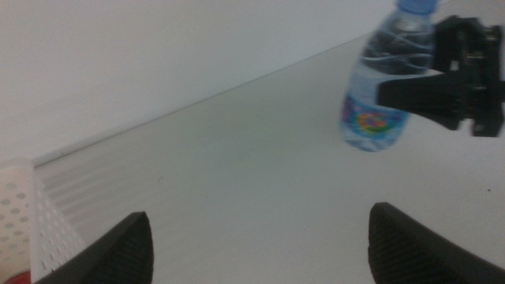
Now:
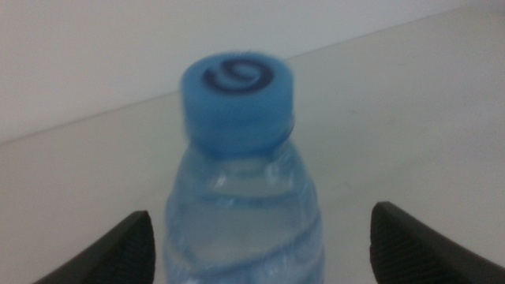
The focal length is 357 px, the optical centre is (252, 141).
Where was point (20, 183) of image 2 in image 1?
[175, 153]
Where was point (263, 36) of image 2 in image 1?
[315, 38]
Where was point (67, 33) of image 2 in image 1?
[190, 59]
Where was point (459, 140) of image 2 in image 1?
hidden
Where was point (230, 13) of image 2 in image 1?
[290, 28]
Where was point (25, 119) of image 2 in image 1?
[165, 110]
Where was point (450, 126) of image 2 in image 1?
hidden
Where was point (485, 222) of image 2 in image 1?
[449, 176]
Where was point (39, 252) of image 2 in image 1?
[199, 192]
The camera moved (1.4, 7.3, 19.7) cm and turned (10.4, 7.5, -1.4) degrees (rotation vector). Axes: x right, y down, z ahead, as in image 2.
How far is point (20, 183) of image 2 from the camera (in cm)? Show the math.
Same point in image 1: (175, 153)
Lens distortion: small
Corrected for the turn = (175, 153) rotated by (-10.4, -7.5, 1.4) degrees = (121, 218)
Shift in x = 121 - 20 = 101 px
Pixels from centre = 121 - 252 = -131 px
Depth = (focal length * move right - pixels from centre * move ahead) / shift = (357 * 1.4 - (-131) * 19.7) / 101 = (499.8 - (-2580.7)) / 101 = 3080.5 / 101 = 30.5 cm
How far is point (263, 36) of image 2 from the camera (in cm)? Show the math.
Same point in image 1: (315, 38)
Lens distortion: small
Corrected for the turn = (315, 38) rotated by (-10.4, -7.5, 1.4) degrees = (268, 107)
Shift in y = 107 - 36 = 71 px
Pixels from centre = 107 - 141 = -34 px
Depth = (focal length * move down - pixels from centre * move ahead) / shift = (357 * 7.3 - (-34) * 19.7) / 71 = (2606.1 - (-669.8)) / 71 = 3275.9 / 71 = 46.1 cm
